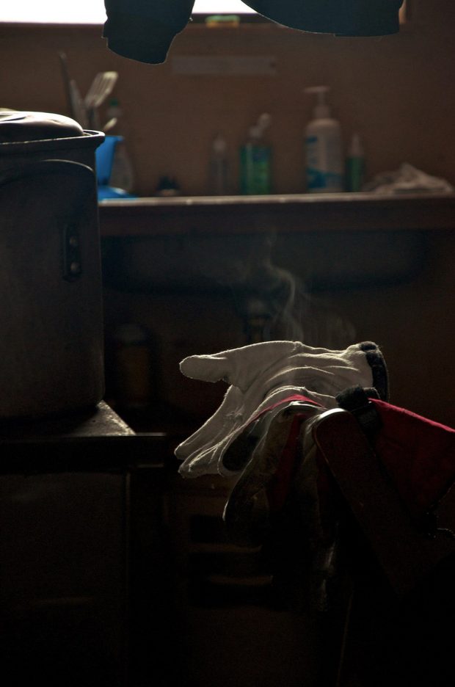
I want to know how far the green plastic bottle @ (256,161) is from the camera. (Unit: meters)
Close to 2.52 metres.
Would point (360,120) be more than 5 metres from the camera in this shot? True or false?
False
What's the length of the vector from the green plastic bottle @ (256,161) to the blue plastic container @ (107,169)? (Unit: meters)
Roughly 0.38 metres in a straight line.
